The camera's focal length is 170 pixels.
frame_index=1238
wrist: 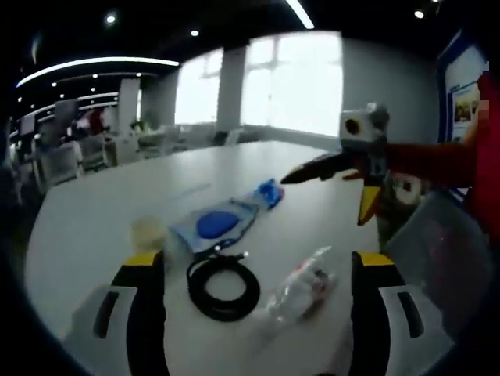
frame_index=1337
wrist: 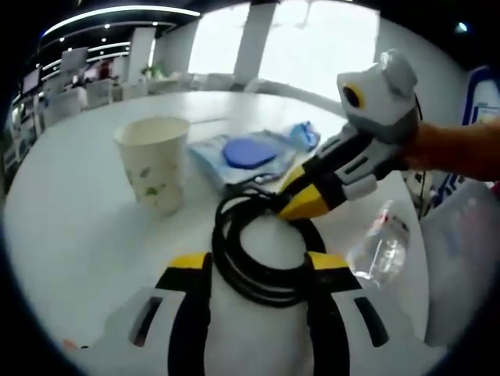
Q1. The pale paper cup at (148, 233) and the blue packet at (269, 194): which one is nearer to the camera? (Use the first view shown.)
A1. pale paper cup

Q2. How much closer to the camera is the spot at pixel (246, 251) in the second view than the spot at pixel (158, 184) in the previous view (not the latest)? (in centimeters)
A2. 40.3

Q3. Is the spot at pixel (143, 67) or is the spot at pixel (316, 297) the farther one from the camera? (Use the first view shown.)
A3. spot at pixel (143, 67)

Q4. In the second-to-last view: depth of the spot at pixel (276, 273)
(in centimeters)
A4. 24.8

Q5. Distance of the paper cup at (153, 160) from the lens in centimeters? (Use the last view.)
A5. 10.2

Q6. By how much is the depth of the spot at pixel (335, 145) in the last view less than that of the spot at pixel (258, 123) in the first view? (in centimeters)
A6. 263.0

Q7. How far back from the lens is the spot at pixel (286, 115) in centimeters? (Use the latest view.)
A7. 68.5

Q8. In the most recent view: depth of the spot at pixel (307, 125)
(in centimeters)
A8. 42.0

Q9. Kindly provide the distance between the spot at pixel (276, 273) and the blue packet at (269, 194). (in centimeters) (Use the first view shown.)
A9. 29.0

